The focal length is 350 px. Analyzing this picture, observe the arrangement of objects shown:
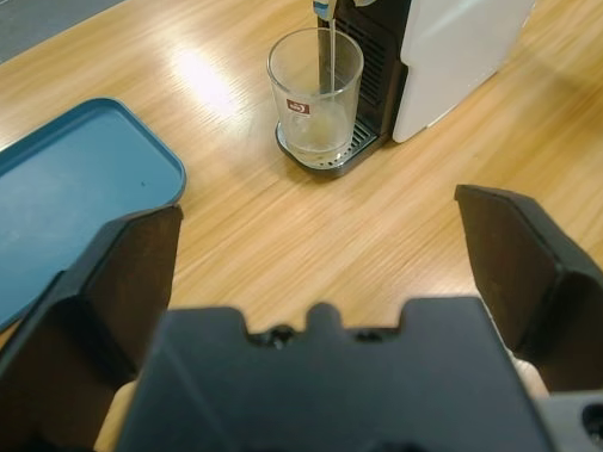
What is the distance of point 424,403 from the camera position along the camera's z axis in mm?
44

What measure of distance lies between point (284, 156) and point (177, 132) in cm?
12.1

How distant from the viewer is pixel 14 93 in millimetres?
427

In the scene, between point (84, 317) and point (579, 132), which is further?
point (579, 132)

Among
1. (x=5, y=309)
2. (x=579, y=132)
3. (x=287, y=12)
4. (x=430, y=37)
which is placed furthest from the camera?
(x=287, y=12)

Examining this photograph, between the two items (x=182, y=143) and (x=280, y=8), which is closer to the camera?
(x=182, y=143)

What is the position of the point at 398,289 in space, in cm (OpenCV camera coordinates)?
(8.3, 5.4, 30.0)

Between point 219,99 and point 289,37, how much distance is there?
15.3cm

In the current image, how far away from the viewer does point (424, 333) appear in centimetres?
5.2

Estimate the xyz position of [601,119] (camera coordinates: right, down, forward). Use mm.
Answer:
(321, -114, 367)

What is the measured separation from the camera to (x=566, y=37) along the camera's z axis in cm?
42.5

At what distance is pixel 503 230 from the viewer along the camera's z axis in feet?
0.297

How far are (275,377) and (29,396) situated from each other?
0.047 meters

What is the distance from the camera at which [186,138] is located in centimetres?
38.3

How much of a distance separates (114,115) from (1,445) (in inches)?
16.14

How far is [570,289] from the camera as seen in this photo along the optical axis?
7.0cm

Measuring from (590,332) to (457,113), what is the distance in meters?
0.361

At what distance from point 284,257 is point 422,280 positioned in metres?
0.122

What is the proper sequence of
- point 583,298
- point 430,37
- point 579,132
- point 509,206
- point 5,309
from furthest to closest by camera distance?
point 579,132 → point 5,309 → point 430,37 → point 509,206 → point 583,298

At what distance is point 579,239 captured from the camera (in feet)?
1.014

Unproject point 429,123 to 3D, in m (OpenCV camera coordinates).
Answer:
(0.133, -0.107, 0.367)

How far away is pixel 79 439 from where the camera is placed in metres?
0.073

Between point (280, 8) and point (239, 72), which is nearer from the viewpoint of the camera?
point (239, 72)
